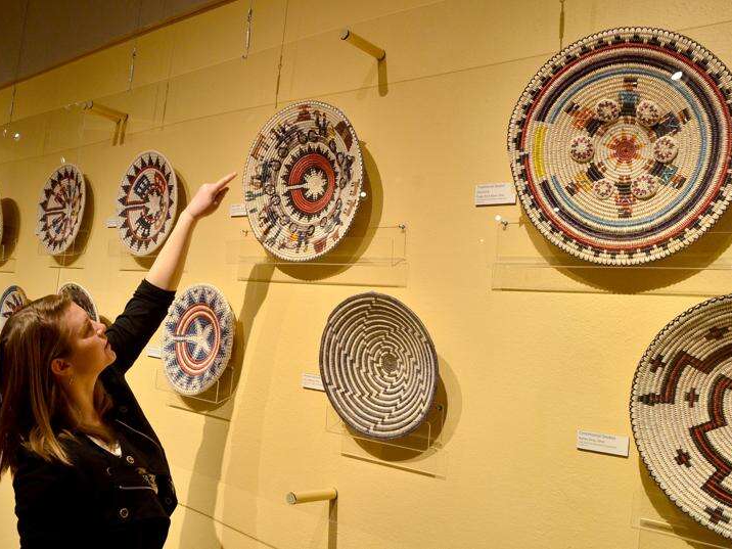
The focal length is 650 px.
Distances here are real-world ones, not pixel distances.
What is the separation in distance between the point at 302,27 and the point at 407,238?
0.96 metres

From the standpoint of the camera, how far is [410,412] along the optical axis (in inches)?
69.9

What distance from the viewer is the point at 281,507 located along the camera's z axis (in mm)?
2089

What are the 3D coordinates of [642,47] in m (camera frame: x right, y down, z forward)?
(0.63, -0.52, 1.49)

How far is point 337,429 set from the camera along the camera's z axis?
194cm

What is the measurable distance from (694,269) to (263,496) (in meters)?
1.48

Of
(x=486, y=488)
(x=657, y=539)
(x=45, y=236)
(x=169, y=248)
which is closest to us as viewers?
(x=657, y=539)

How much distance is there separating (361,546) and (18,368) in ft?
3.43

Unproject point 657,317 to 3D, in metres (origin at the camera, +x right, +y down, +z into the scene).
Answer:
(0.65, 0.10, 1.46)

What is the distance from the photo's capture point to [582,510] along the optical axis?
1.50 meters

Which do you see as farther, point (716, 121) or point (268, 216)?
point (268, 216)

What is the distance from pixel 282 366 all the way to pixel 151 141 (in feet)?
4.07

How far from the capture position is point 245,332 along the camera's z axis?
90.0 inches

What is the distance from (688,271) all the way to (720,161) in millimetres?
243

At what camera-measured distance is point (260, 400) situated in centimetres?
220

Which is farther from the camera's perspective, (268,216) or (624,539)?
(268,216)

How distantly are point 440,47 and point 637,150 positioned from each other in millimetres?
676

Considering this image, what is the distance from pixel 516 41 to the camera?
5.72ft

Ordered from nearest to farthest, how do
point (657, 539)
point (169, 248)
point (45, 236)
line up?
point (657, 539), point (169, 248), point (45, 236)

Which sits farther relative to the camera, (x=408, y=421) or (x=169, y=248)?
(x=169, y=248)

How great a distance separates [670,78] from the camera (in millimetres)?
1465

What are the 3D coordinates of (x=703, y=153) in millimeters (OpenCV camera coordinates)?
(732, -261, 1421)

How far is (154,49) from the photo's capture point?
2.93 m
